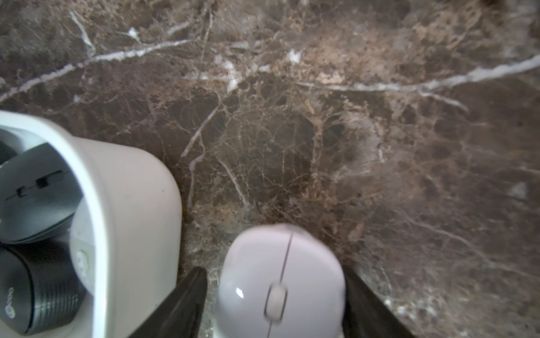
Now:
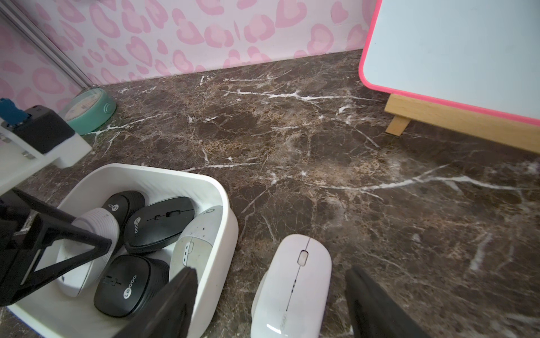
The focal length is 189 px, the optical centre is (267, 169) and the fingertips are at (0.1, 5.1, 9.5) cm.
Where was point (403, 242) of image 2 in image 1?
[489, 199]
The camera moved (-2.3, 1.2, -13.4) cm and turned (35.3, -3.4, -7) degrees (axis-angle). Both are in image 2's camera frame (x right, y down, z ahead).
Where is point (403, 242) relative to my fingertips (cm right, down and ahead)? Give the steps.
In image 1: (489, 199)
Lens distortion: small
Corrected for the turn = (489, 199) rotated by (-35.3, 3.4, 7) degrees = (624, 421)
Parallax in x = 624 - 403 = 221 px
Pixels from centre = 624 - 267 = 357 px
Depth = (focal length · move right - pixels from centre · move ahead) / parallax = (189 · (-2.3) - 357 · (-13.4)) / 221 = (-434.7 - (-4783.8)) / 221 = 4349.1 / 221 = 19.7 cm
Right of the camera ≈ 14.2 cm
Down from the camera ≈ 7.0 cm
From the fingertips = (right, down, depth) - fingertips = (14.2, 7.0, 19.7) - (0.1, 5.1, 9.5) = (14.1, 1.9, 10.2) cm
Is that point where the fingertips would close? no
